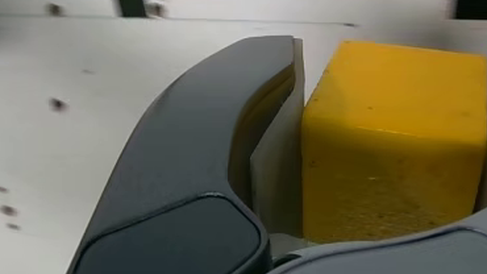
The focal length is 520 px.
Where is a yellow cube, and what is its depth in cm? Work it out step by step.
Location: (394, 116)
Opposite edges: (303, 141), (486, 141)
Apparent size = 486 - 303 = 183 px
Physical size: about 3.7 cm
Distance = focal length * physical size / apparent size = 520 * 3.7 / 183 = 10.5 cm
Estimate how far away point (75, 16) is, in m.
0.305
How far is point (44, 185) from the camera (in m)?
0.373
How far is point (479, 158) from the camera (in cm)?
10.0
